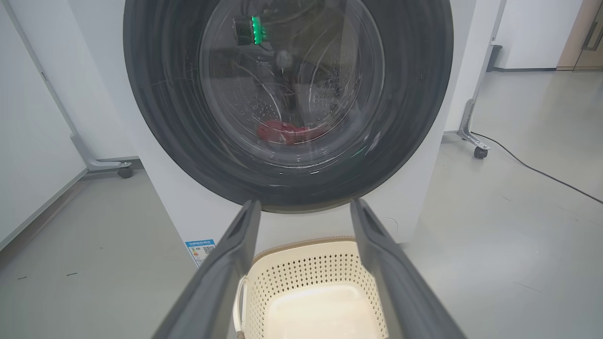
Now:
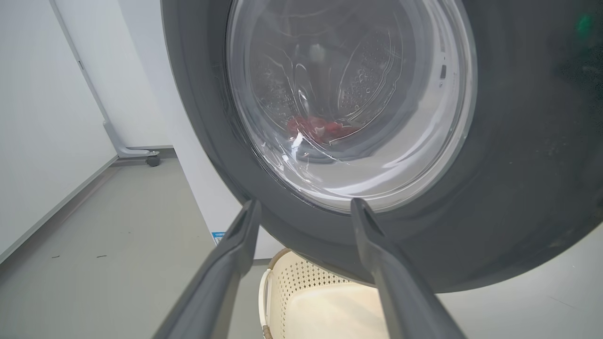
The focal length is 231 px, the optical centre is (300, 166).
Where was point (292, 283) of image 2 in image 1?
[270, 288]
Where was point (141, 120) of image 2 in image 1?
[110, 131]
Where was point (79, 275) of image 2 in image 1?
[48, 296]
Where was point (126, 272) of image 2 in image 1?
[98, 290]
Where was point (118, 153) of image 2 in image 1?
[88, 166]
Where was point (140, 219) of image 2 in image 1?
[112, 233]
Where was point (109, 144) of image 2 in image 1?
[77, 157]
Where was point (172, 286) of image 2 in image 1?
[147, 300]
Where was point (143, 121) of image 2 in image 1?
[113, 132]
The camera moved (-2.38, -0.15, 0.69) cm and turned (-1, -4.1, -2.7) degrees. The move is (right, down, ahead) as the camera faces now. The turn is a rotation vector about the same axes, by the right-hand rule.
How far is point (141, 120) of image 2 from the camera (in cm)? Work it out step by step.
Match in image 1: (110, 131)
Lens distortion: small
Without the rotation = (110, 131) rotated by (1, 4.1, 2.7) degrees = (138, 121)
Parallax in x = 138 - 141 = -3 px, too small to triangulate
Depth by eye ≈ 95.1 cm
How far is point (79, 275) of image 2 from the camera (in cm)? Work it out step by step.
Match in image 1: (48, 296)
Lens distortion: too large to triangulate
Depth by eye ≈ 57.7 cm
